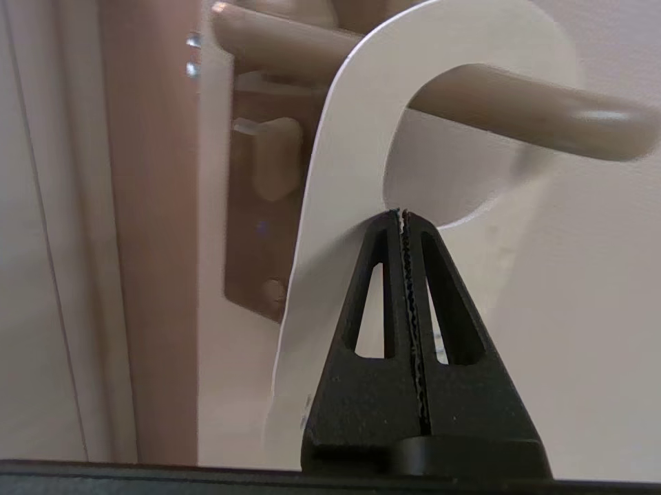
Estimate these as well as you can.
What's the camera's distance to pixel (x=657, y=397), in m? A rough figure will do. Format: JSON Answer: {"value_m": 0.21}
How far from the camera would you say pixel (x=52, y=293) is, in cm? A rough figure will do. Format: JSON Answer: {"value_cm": 62}
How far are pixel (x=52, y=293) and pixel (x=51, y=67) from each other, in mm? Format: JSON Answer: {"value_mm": 290}
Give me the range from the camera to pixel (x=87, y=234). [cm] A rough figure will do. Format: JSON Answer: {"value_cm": 63}
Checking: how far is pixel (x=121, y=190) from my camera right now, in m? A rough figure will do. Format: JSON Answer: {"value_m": 0.65}
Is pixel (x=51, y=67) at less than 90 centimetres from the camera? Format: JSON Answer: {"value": true}
